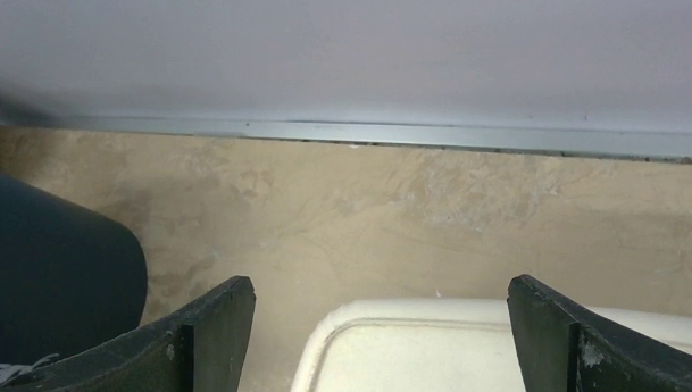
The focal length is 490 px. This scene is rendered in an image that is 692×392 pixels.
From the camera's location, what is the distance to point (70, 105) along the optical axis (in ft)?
2.320

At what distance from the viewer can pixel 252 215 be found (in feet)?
1.811

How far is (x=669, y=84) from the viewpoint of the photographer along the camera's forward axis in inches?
14.30

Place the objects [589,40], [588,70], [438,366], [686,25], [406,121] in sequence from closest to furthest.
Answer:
[438,366], [686,25], [589,40], [588,70], [406,121]

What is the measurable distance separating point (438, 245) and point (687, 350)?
0.884ft

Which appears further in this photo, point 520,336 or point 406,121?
point 406,121

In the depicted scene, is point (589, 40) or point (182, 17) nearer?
point (589, 40)

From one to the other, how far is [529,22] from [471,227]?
7.30 inches

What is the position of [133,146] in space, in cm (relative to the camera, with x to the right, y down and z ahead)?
(-27.6, -6.2, 66.7)

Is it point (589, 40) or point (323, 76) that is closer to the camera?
point (589, 40)

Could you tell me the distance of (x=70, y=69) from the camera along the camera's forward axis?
1.965 feet

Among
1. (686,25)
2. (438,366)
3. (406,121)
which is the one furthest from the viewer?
(406,121)

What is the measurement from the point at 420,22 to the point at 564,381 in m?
0.314

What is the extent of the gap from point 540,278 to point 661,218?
11.2cm

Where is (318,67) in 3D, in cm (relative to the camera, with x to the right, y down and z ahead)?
(-2.4, -11.6, 46.1)

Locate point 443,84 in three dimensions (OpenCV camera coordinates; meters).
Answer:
(0.088, -0.099, 0.441)

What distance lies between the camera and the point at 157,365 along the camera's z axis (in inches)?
3.44

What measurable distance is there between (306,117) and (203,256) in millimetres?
194

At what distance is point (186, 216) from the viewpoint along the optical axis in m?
0.589

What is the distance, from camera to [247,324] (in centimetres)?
14.3

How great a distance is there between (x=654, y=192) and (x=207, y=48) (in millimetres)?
419

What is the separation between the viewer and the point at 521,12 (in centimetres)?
33.0

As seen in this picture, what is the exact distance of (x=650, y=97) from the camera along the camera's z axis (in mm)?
384
